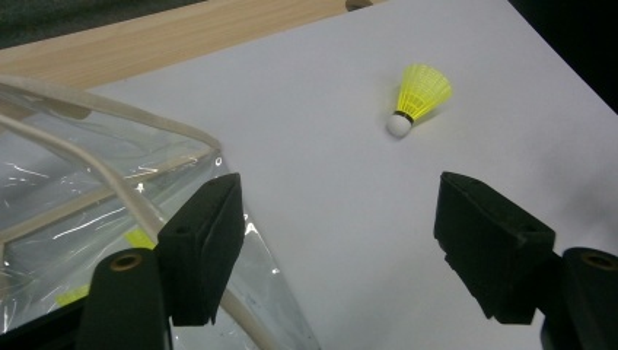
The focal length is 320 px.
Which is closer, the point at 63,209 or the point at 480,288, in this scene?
the point at 480,288

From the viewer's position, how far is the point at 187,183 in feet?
1.03

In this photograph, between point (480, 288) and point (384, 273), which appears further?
point (384, 273)

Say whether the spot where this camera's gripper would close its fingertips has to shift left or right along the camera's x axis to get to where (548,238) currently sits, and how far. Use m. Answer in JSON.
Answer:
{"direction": "right", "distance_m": 0.040}

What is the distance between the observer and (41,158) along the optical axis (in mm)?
294

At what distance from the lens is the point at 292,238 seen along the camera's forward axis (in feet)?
1.05

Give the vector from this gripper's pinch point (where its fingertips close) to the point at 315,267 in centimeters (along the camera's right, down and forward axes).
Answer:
(-0.4, 8.4, 20.0)

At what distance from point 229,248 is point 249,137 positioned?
0.27 metres

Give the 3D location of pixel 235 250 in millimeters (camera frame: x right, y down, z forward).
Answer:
(-21, 21, 90)

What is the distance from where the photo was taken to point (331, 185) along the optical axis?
34.8cm

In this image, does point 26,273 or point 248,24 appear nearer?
point 26,273

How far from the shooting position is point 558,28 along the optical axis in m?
0.56

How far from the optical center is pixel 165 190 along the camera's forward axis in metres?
0.31

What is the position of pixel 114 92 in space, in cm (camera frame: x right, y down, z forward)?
(-20.7, -8.8, 33.4)

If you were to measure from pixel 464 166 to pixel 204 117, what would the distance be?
315 mm

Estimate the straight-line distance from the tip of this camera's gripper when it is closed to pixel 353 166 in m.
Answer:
0.25

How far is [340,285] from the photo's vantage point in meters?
0.31

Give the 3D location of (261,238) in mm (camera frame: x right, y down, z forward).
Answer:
(-47, 62, 311)

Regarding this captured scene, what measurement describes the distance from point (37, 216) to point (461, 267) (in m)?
0.34

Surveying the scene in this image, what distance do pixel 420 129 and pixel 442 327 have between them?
0.747 ft

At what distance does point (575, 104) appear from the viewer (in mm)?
472

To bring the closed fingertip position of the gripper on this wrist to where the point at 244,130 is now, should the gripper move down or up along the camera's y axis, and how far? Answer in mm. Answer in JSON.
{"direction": "up", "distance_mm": 57}

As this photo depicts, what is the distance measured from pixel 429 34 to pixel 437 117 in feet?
0.47

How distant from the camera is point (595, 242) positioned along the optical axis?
0.39 m

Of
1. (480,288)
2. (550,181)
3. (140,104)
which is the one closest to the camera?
(480,288)

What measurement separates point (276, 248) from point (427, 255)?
16.4 centimetres

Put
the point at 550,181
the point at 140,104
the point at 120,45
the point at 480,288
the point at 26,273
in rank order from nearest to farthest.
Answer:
the point at 480,288, the point at 26,273, the point at 140,104, the point at 120,45, the point at 550,181
